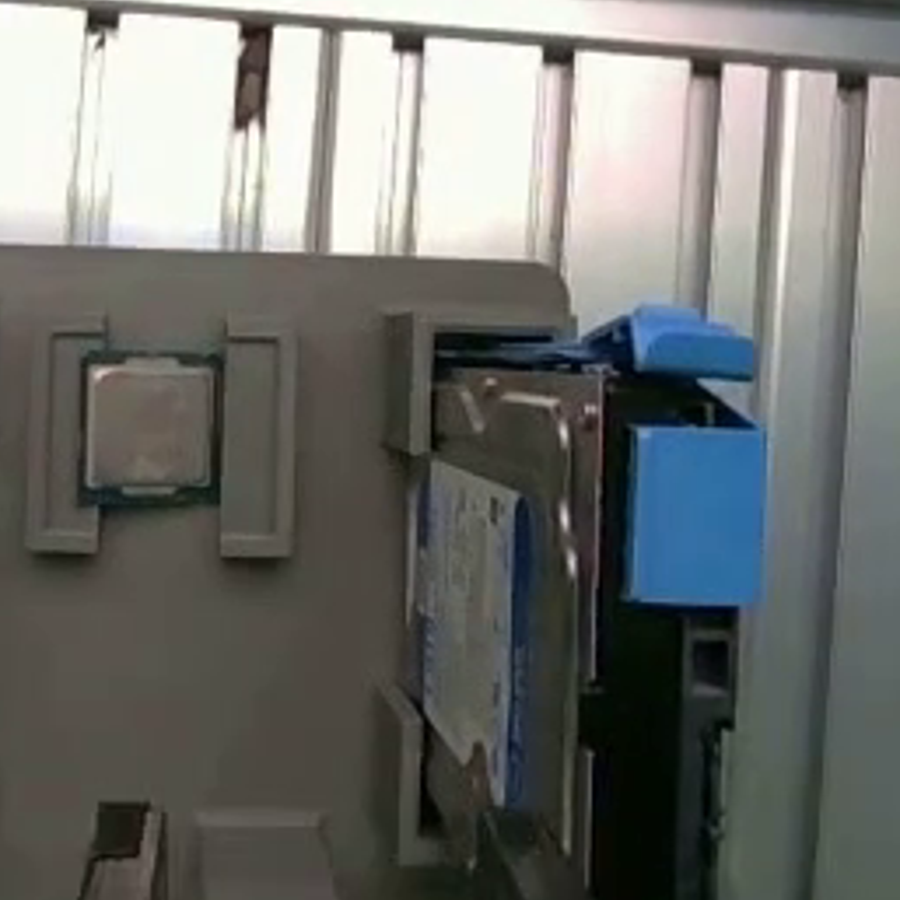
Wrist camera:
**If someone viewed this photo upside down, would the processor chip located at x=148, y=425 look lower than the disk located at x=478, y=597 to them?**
yes

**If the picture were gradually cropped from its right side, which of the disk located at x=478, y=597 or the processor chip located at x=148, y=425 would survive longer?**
the processor chip

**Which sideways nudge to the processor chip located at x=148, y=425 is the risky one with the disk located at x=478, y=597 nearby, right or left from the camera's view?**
right

